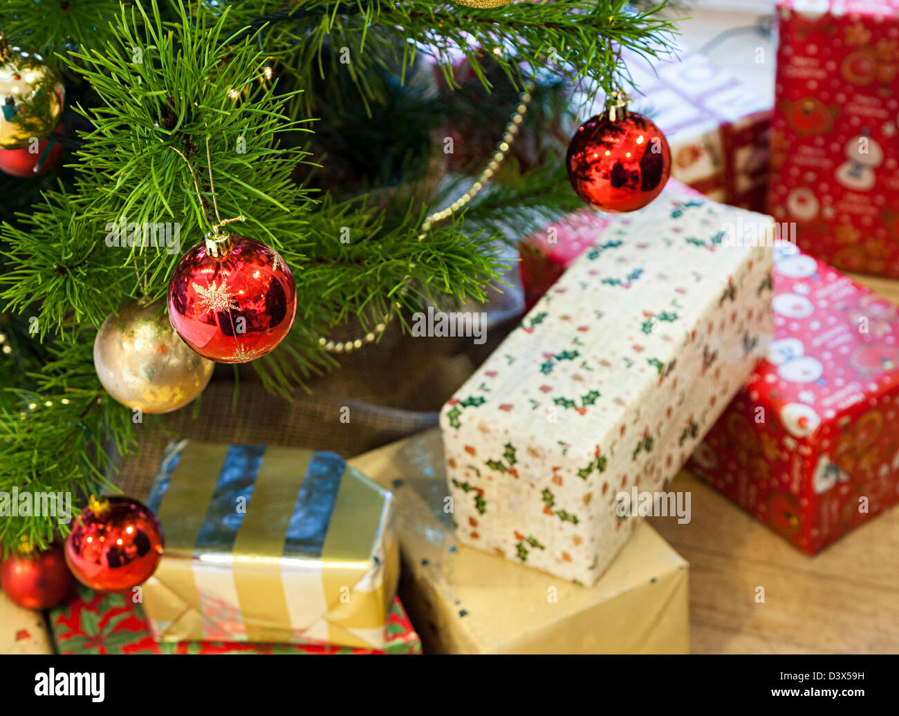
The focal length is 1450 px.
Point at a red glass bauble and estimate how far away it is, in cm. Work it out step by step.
Location: (232, 300)
Edge pixels: (169, 311), (296, 290)
Size in pixels = sqrt((296 - 169)^2 + (311 - 290)^2) = 129 px
Physical size ≈ 5.7 cm
Depth = focal length * physical size / size in pixels = 1450 * 5.7 / 129 = 64.1 cm
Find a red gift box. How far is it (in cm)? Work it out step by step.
Location: (135, 635)
Edge pixels: (50, 622), (419, 643)
Size in pixels = sqrt((419 - 50)^2 + (643 - 622)^2) = 370 px
Physical size ≈ 23.7 cm
Depth = focal length * physical size / size in pixels = 1450 * 23.7 / 370 = 92.9 cm
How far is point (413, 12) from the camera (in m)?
0.75
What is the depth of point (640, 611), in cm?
95.6
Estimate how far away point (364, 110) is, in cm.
98.2
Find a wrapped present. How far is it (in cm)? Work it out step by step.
Location: (608, 383)
Edge pixels: (481, 548), (745, 211)
Size in pixels = sqrt((745 - 481)^2 + (548 - 211)^2) = 428 px
Physical size ≈ 28.4 cm
Depth = focal length * physical size / size in pixels = 1450 * 28.4 / 428 = 96.2 cm
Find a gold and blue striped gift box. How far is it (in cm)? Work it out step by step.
Location: (270, 548)
Edge pixels: (162, 528), (398, 569)
Size in pixels = sqrt((398 - 162)^2 + (569 - 528)^2) = 240 px
Physical size ≈ 14.9 cm
Depth = focal length * physical size / size in pixels = 1450 * 14.9 / 240 = 90.0 cm
